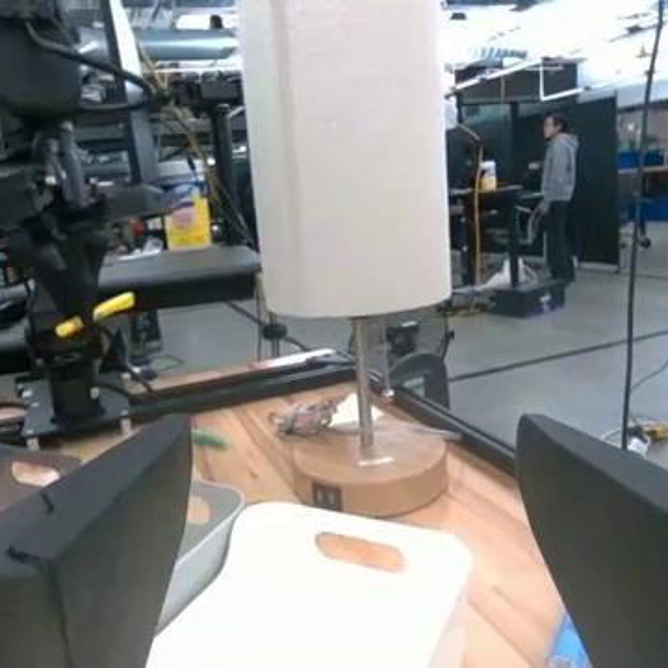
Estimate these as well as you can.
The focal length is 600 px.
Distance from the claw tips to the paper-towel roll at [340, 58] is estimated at 34 cm.
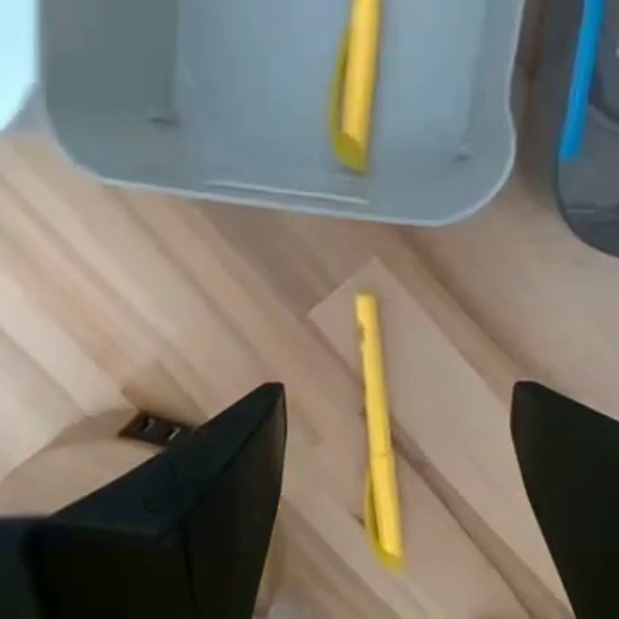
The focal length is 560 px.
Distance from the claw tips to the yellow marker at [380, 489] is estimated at 16 cm.
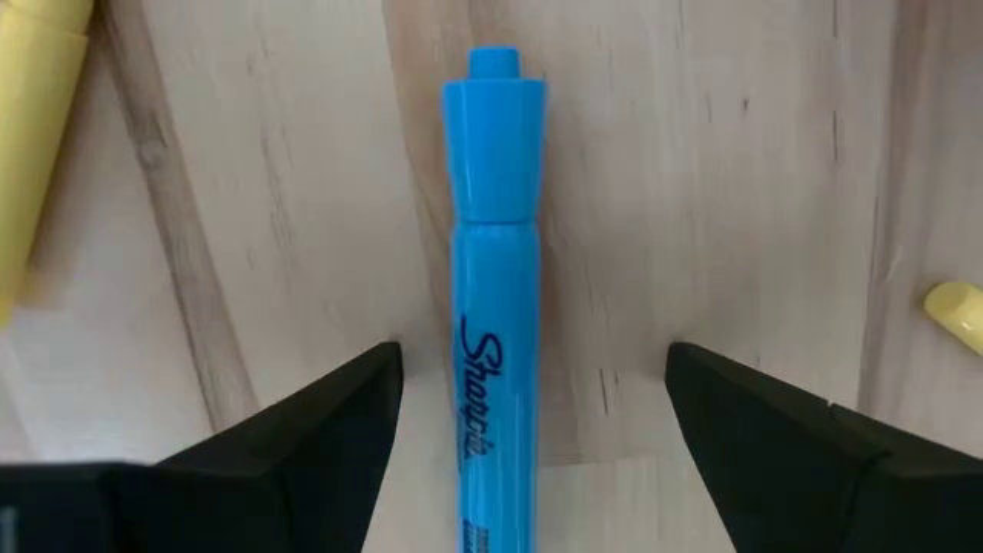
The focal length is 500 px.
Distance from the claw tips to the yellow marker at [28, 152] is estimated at 11 cm.
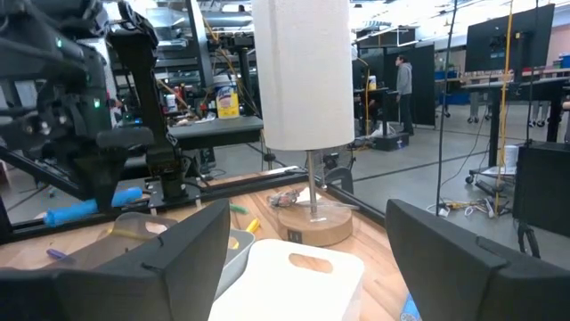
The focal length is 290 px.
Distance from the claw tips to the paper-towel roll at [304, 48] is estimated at 33 cm.
